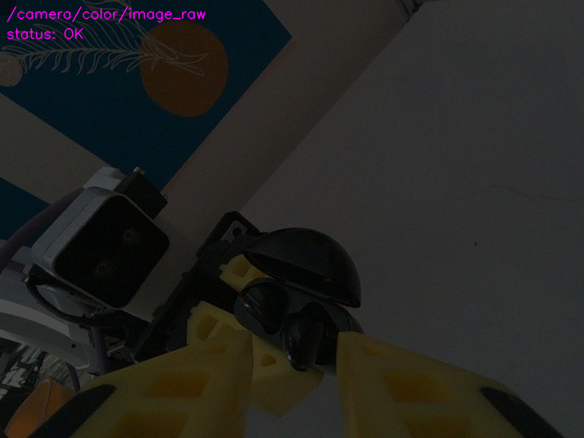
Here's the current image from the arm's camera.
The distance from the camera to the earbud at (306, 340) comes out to 10.4 cm.
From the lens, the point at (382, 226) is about 44.8 cm away.
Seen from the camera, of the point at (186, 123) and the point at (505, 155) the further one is the point at (186, 123).
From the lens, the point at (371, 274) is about 42.0 cm away.
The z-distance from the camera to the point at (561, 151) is 34.8 cm.
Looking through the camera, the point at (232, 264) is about 16.9 cm away.
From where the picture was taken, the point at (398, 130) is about 53.1 cm away.
